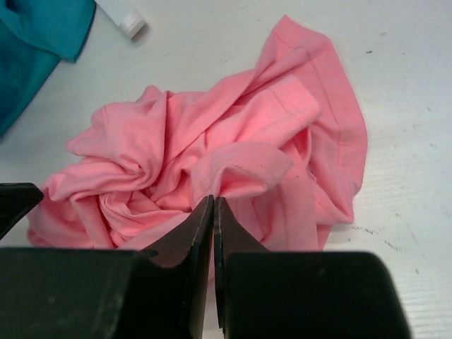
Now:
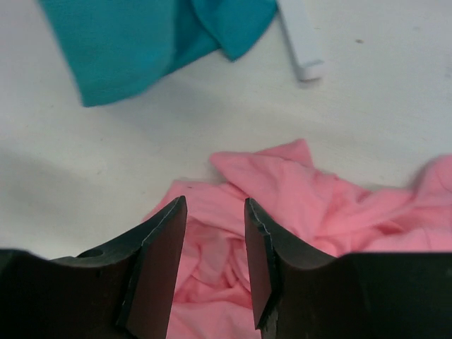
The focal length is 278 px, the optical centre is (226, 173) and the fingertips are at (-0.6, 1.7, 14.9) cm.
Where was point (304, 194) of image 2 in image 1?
[131, 121]
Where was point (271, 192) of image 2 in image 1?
[103, 138]
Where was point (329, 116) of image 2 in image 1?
[168, 54]
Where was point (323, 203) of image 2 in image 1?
[158, 120]
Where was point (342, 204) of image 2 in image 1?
[181, 112]
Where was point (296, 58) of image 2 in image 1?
[115, 23]
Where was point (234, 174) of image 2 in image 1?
[79, 145]
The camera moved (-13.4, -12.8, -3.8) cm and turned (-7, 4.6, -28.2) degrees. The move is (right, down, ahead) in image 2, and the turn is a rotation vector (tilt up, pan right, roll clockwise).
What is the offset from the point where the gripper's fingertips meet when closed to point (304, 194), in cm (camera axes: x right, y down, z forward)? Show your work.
In image 1: (131, 121)
Lens distortion: small
Corrected for the turn = (131, 121) rotated by (7, -4.6, 28.2) degrees = (149, 37)
Parallax in y = 37 - 194 = -157 px
Pixels from centre = 37 - 173 = -136 px
Depth = (focal length · move down - pixels from centre · move ahead) / parallax = (278 · (-12.8) - (-136) · (-3.8)) / (-157) = (-3558.4 - 516.8) / (-157) = -4075.2 / (-157) = 26.0 cm
Right of the camera = (x - centre x) · depth / focal length = (304 - 226) · 26.0 / 278 = 7.3 cm
Down from the camera = (y - centre y) · depth / focal length = (194 - 173) · 26.0 / 278 = 2.0 cm
From the fingertips = (right, down, depth) - fingertips = (7.3, 2.0, 26.0) - (-0.6, 1.7, 14.9) = (7.9, 0.3, 11.1) cm
Would closing now pinch that exact spot? no
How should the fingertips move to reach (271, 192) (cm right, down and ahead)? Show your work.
In image 1: (103, 138)
Lens distortion: small
Corrected for the turn = (103, 138) rotated by (7, -4.6, 28.2) degrees = (114, 38)
Parallax in x = 114 - 271 = -157 px
Pixels from centre = 114 - 226 = -112 px
Depth = (focal length · move right - pixels from centre · move ahead) / parallax = (278 · (-13.4) - (-112) · (-3.8)) / (-157) = (-3725.2 - 425.6) / (-157) = -4150.8 / (-157) = 26.4 cm
Right of the camera = (x - centre x) · depth / focal length = (271 - 226) · 26.4 / 278 = 4.3 cm
Down from the camera = (y - centre y) · depth / focal length = (192 - 173) · 26.4 / 278 = 1.8 cm
From the fingertips = (right, down, depth) - fingertips = (4.3, 1.8, 26.4) - (-0.6, 1.7, 14.9) = (4.9, 0.1, 11.5) cm
Would closing now pinch that exact spot? no
